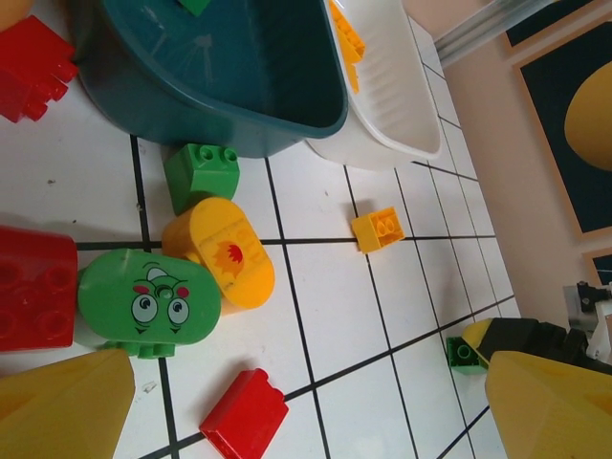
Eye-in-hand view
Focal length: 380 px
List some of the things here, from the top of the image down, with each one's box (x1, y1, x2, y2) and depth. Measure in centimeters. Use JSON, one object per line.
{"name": "teal plastic bin", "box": [69, 0, 347, 158], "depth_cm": 29.8}
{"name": "white plastic bin", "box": [309, 0, 441, 170], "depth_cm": 41.7}
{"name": "small yellow toy block", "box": [329, 0, 366, 62], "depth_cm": 39.1}
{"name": "red toy block", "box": [0, 16, 78, 122], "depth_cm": 15.4}
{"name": "small yellow toy block", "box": [346, 64, 360, 94], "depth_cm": 38.3}
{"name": "green toy block", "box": [164, 143, 240, 215], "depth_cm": 20.1}
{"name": "yellow rounded toy block", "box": [163, 197, 274, 309], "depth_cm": 19.4}
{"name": "small yellow toy block", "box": [351, 208, 404, 253], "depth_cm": 31.9}
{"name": "red toy block", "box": [0, 226, 77, 351], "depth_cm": 13.3}
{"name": "green toy block with face", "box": [77, 250, 221, 359], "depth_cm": 15.8}
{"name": "red toy block", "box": [200, 369, 289, 459], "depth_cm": 19.1}

